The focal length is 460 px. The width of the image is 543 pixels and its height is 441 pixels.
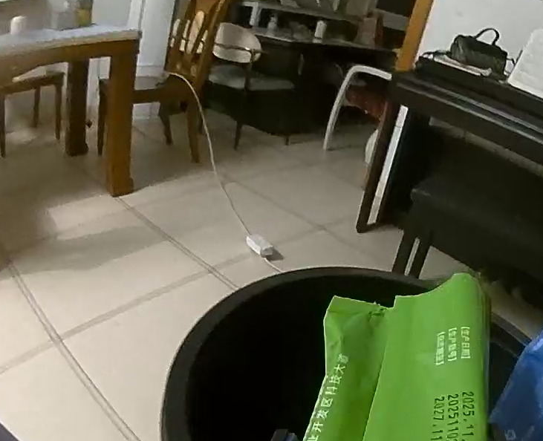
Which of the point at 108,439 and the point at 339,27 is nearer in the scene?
the point at 108,439

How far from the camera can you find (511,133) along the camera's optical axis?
4.564 ft

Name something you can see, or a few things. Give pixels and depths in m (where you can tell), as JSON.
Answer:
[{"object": "blue packet", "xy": [537, 387]}, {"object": "round black bin", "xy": [220, 365], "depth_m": 0.269}]

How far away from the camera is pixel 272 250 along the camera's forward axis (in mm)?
1791

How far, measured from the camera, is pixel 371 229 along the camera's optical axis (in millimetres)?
2087

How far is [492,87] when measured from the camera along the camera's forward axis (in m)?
1.52

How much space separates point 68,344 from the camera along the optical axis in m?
1.23

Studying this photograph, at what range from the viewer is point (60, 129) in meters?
2.87

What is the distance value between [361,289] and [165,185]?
2013mm

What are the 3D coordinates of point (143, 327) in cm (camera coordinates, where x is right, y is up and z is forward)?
(-39.6, -30.1, 133.3)

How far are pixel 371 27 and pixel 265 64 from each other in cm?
173.9

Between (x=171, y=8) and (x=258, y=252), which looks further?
(x=171, y=8)

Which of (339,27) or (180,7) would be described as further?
(339,27)

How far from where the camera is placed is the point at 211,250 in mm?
1757

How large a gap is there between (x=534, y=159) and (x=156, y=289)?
1.33 m

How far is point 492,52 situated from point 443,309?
1.80 m

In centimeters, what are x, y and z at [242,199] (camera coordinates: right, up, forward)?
(-14.0, 10.3, 219.7)

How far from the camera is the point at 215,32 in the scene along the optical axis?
2334 mm
